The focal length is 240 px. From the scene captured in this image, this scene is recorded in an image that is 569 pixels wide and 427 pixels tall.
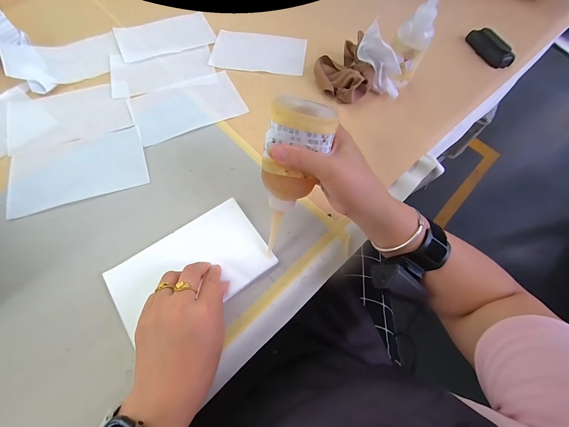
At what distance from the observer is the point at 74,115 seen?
0.392 metres

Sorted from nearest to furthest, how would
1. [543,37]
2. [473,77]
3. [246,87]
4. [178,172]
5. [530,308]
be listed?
1. [530,308]
2. [178,172]
3. [246,87]
4. [473,77]
5. [543,37]

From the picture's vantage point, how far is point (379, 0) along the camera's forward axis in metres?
0.555

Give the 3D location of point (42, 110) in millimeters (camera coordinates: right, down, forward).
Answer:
(-393, -167, 390)

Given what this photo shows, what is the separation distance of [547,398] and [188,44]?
66.5cm

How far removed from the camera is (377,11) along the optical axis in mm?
517

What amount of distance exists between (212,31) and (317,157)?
445mm

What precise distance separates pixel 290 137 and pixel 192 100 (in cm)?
27.9

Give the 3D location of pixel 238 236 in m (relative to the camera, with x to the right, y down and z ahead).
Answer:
(-0.062, 0.031, 0.320)

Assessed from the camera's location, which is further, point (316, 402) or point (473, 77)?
point (473, 77)

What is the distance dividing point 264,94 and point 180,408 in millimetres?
435

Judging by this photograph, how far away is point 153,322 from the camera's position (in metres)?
0.209

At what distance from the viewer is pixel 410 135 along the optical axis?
40.0cm

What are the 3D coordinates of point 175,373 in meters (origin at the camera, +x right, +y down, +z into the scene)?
(-0.092, 0.134, 0.201)

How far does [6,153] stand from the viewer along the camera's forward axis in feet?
1.169

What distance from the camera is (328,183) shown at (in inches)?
9.11

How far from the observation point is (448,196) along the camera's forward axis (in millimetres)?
1193

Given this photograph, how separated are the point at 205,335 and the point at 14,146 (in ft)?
1.370

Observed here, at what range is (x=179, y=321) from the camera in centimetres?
21.2

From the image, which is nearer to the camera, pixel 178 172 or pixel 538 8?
pixel 178 172

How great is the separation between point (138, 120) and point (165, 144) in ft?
0.222

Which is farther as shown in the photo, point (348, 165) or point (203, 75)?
point (203, 75)

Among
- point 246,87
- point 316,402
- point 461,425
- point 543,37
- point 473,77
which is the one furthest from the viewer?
point 543,37
